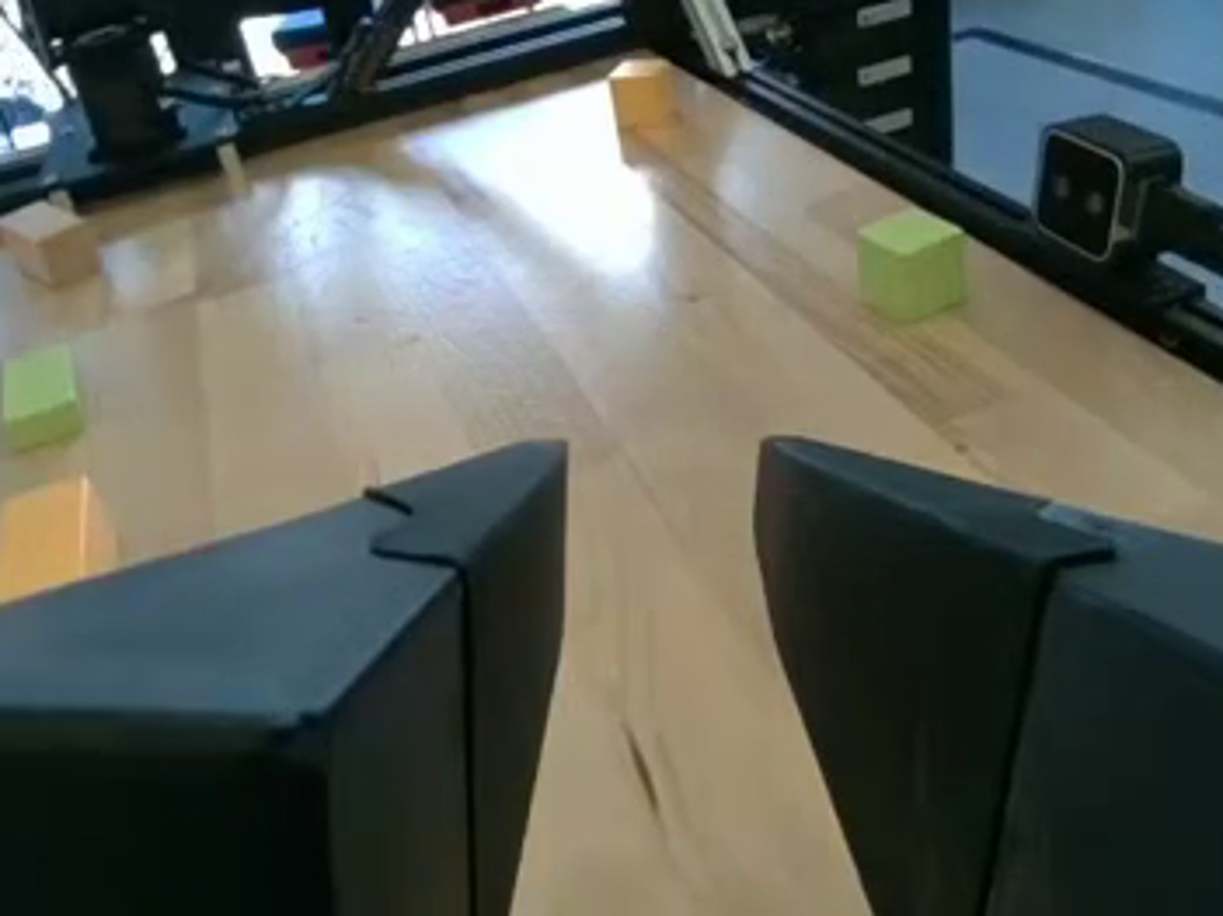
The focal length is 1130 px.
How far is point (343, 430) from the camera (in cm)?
44.6
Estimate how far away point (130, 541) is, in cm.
40.8
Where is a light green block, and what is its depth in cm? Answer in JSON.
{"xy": [911, 242], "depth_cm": 43.3}
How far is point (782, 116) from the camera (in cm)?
65.1
